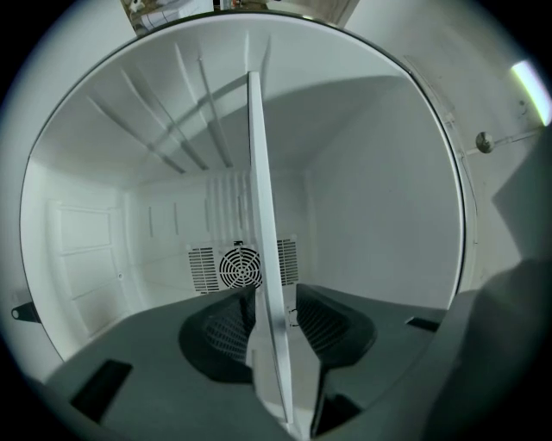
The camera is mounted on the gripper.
[request] Report the depth value at point (316,228).
[reply] 0.227 m.
[request] Distance, point (225,153) to point (316,228)?
[reply] 0.189 m.
[request] Point (225,153) closer than 0.23 m to the lens?
[reply] Yes.
[request] Tell me if point (179,258) is nearer to the camera than 0.5 m.
[reply] Yes.
[request] Compared with point (167,147), is point (216,235) farther from the camera?
[reply] Yes.
